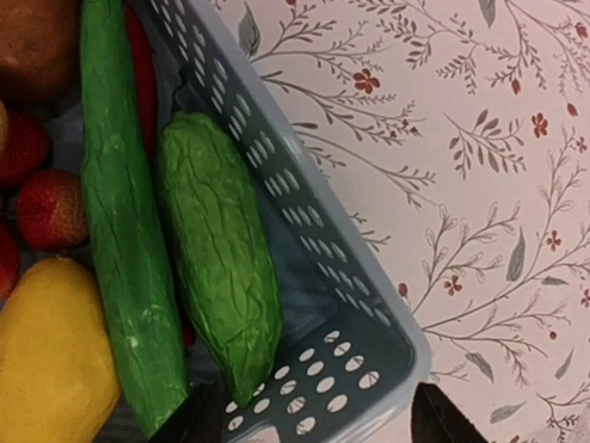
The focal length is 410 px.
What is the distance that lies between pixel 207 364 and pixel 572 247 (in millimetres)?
251

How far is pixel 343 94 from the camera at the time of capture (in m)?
0.210

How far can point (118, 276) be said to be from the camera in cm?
14.2

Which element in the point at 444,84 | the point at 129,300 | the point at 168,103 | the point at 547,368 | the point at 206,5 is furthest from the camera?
the point at 547,368

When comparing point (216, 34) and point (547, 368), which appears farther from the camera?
point (547, 368)

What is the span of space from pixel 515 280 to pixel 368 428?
0.522 feet

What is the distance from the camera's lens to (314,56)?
206 millimetres

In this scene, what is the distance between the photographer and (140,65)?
0.551 feet

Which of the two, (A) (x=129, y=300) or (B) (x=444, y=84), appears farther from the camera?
(B) (x=444, y=84)

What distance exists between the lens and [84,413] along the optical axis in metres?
0.143

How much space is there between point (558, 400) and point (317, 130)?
0.883ft

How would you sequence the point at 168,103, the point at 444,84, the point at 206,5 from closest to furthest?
1. the point at 206,5
2. the point at 168,103
3. the point at 444,84

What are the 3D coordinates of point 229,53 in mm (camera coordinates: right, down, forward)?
(-20, -51, 116)

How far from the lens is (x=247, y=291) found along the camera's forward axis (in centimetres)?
16.4

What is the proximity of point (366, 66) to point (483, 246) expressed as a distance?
5.01 inches

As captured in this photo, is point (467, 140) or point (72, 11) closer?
point (72, 11)

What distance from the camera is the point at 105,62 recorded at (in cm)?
14.1

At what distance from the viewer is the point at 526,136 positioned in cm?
23.2

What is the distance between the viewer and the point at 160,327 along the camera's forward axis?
147mm

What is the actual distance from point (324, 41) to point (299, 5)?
2.6cm

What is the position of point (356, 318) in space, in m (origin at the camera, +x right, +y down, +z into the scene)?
(0.027, 0.044, 0.179)

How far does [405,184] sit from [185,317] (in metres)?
0.133

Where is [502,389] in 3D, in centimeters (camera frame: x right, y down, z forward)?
(13.8, 11.6, 23.6)
